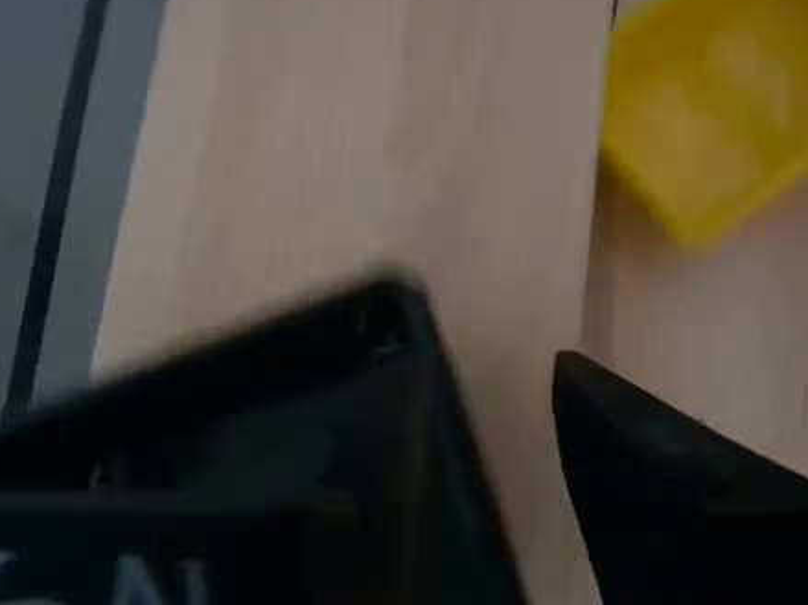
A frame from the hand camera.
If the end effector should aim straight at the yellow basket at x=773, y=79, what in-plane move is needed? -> Right by 153 millimetres, up by 48 millimetres.
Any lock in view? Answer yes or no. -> No.
